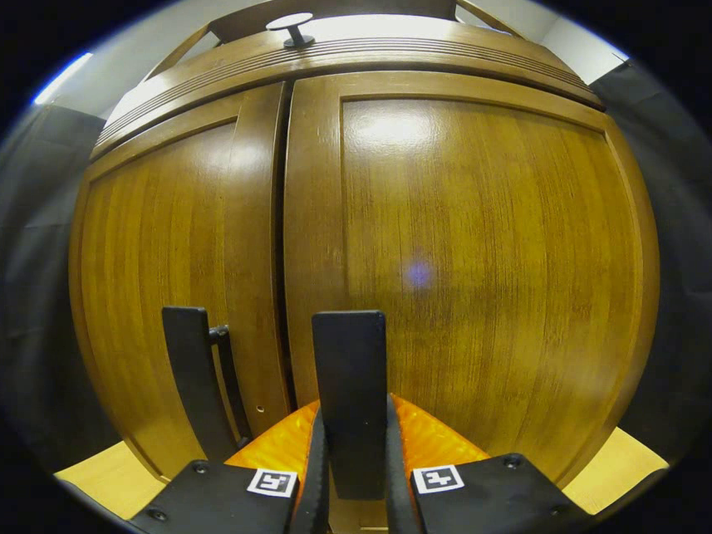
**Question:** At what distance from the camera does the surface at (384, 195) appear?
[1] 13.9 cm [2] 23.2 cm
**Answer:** 1

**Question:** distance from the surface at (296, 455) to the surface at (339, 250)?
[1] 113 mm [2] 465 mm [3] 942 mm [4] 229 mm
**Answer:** 1

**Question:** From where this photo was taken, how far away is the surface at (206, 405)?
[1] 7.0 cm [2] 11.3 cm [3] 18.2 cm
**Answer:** 2

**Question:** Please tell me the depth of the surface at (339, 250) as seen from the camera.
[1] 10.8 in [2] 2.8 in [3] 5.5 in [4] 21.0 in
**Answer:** 3

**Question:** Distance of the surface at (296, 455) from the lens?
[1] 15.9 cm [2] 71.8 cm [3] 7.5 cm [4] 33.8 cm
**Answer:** 3

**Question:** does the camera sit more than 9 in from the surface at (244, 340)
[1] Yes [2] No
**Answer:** 2

